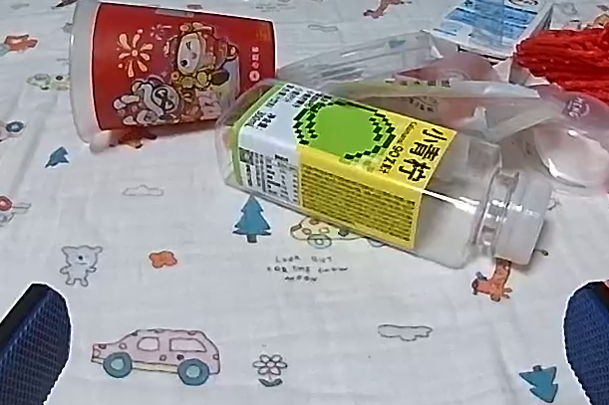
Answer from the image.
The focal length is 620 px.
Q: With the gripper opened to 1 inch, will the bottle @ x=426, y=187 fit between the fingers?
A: No
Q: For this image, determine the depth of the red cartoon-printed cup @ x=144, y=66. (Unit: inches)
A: About 13.0 inches
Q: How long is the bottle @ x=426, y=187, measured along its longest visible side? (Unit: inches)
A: About 6.3 inches
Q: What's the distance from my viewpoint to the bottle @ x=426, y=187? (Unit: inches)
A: About 10.3 inches
